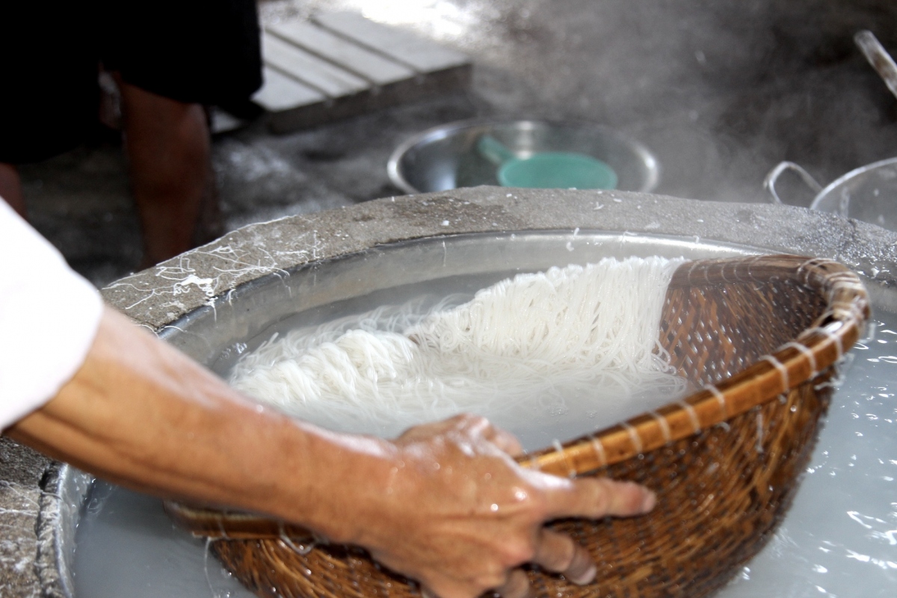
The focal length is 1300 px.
Depth to the green plastic scoop, please.
Answer: Approximately 6.7 feet
Give me the depth of the basket rim.
Answer: Approximately 3.2 feet
Range to the round metal bowl?
Answer: Approximately 7.0 feet
the depth at the spot at pixel column 429, row 284?
Answer: Approximately 4.5 feet
In this picture, how far from the camera is the spot at pixel column 253, row 266?
Answer: Approximately 4.4 feet
Tell me the distance from the camera to the spot at pixel column 359, row 382.
Answer: Approximately 4.1 feet
